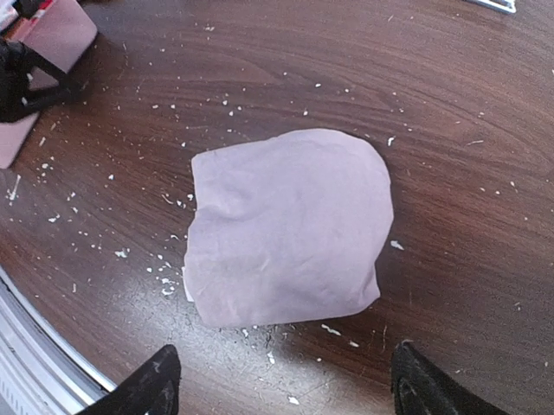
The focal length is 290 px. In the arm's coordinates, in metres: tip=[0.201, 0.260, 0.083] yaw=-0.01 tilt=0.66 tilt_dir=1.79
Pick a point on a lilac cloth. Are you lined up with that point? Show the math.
Lilac cloth: pixel (289, 229)
Going straight down, the gripper lands at: (308, 325)
Gap right in the picture ≈ -0.006 m
Gap up in the picture ≈ 0.054 m
Picture right, in the arm's axes = (cos(yaw), sin(yaw)) = (cos(-0.01), sin(-0.01)) = (1.000, -0.010)
Picture up, in the arm's axes = (-sin(yaw), cos(yaw)) = (0.010, 1.000)
Move = gap right · picture right + gap up · picture up = -0.006 · (1.000, -0.010) + 0.054 · (0.010, 1.000) = (-0.005, 0.054) m
Target = tip + move = (0.201, 0.260) + (-0.005, 0.054) = (0.196, 0.314) m
Length of the move = √((-0.005)² + 0.054²) = 0.054 m
Lined up (within 0.02 m)? 0.054 ≥ 0.02, so no
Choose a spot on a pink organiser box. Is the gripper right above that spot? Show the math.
Pink organiser box: pixel (61, 32)
Going straight down, the gripper lands at: (308, 325)
Gap right in the picture ≈ -0.263 m
Gap up in the picture ≈ 0.287 m
Picture right, in the arm's axes = (cos(yaw), sin(yaw)) = (cos(-0.01), sin(-0.01)) = (1.000, -0.010)
Picture up, in the arm's axes = (-sin(yaw), cos(yaw)) = (0.010, 1.000)
Move = gap right · picture right + gap up · picture up = -0.263 · (1.000, -0.010) + 0.287 · (0.010, 1.000) = (-0.260, 0.290) m
Target = tip + move = (0.201, 0.260) + (-0.260, 0.290) = (-0.059, 0.550) m
Length of the move = √((-0.260)² + 0.290²) = 0.389 m
Lined up (within 0.02 m)? 0.389 ≥ 0.02, so no
